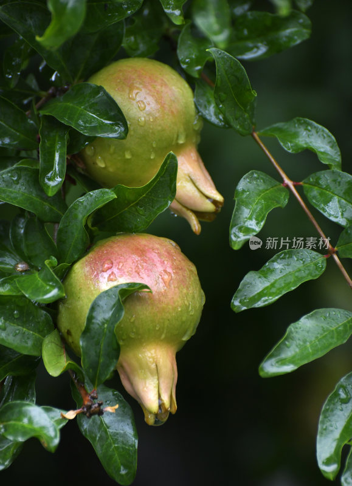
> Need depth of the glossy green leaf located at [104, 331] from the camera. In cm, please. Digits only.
34.4
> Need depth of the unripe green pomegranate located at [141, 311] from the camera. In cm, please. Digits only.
35.8
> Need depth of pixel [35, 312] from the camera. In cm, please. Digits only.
37.0
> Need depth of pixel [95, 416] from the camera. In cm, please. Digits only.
36.2
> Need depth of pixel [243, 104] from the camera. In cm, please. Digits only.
41.6
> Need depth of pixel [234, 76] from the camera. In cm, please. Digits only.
40.0
